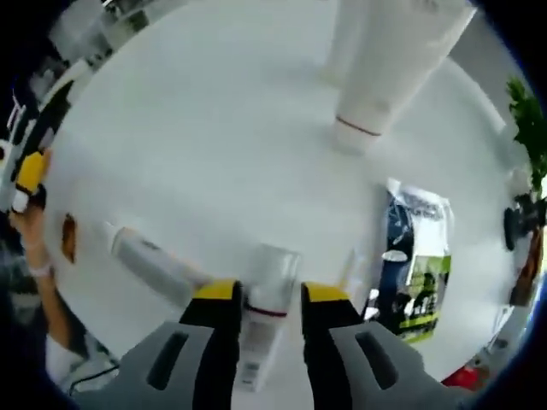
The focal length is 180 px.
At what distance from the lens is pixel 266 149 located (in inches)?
5.88

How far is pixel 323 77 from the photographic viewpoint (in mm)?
173

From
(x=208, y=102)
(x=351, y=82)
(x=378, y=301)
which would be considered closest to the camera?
(x=351, y=82)

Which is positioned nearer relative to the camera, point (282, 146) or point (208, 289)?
point (208, 289)

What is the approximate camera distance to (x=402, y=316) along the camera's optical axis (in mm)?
109

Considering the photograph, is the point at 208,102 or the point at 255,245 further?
the point at 208,102

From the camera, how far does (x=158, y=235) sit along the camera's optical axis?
0.13 m

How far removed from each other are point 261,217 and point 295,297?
0.07 m

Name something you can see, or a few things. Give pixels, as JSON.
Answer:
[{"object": "slim white bottle", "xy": [149, 260]}, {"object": "large white tube", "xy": [395, 64]}, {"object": "clear-capped tube", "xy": [267, 310]}]

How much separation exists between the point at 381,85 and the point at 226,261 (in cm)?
15.9

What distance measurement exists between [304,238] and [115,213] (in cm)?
18.9

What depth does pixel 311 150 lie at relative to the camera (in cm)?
14.9

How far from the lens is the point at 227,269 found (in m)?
0.13

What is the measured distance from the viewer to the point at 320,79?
0.17 meters

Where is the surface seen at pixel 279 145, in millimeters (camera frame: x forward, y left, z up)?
(150, -6, 51)

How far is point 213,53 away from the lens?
18.9 cm

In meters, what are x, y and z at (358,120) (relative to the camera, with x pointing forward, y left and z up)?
(0.109, -0.061, 0.060)

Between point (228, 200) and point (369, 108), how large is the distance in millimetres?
123
